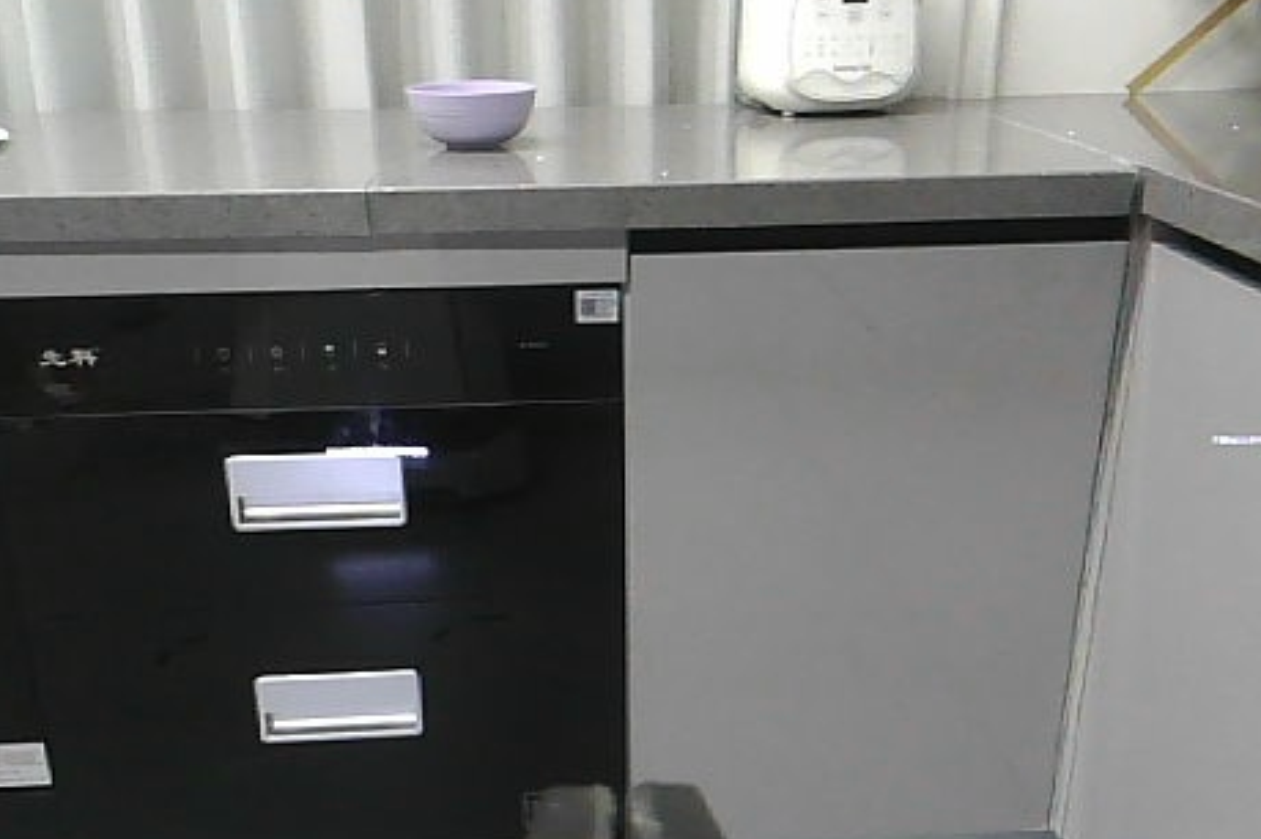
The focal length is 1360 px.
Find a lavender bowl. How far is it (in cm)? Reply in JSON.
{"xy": [475, 111], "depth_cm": 133.8}
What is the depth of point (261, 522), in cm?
130.2
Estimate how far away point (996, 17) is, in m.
1.726
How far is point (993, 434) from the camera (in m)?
1.307
